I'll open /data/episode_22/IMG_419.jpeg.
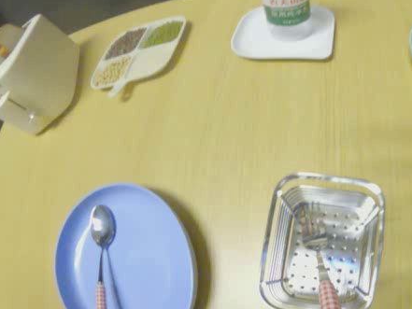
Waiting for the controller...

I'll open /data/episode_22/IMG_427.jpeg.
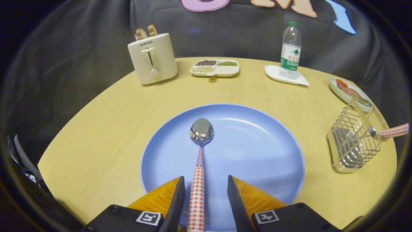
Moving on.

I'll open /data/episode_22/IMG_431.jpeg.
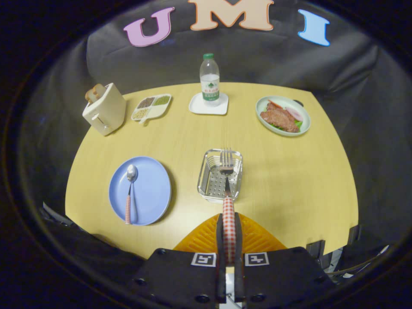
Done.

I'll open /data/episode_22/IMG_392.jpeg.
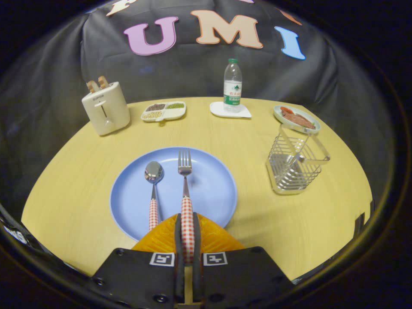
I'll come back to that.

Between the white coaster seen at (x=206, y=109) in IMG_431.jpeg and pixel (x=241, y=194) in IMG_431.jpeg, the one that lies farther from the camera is the white coaster seen at (x=206, y=109) in IMG_431.jpeg.
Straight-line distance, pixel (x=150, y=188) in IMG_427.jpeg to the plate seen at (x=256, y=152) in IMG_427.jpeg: 14.6 centimetres.
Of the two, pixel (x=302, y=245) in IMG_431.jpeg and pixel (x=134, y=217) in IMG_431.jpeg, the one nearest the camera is pixel (x=302, y=245) in IMG_431.jpeg.
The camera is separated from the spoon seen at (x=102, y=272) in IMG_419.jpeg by 33.6 centimetres.
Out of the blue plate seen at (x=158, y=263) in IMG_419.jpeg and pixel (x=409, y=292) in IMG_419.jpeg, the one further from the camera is the blue plate seen at (x=158, y=263) in IMG_419.jpeg.
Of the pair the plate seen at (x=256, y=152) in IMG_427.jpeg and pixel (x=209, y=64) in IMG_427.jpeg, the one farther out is pixel (x=209, y=64) in IMG_427.jpeg.
